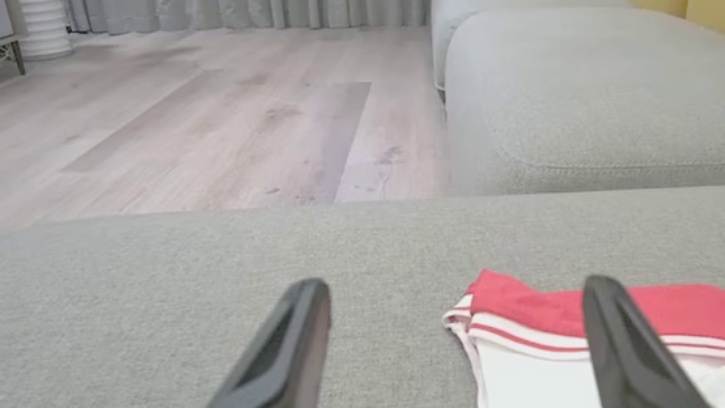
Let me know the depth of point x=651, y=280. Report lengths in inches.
Looks like 12.8 inches.
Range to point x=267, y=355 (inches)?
Around 3.5 inches.
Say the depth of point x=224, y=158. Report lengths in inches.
Estimated at 68.9 inches.
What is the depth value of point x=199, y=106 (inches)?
About 88.4 inches.
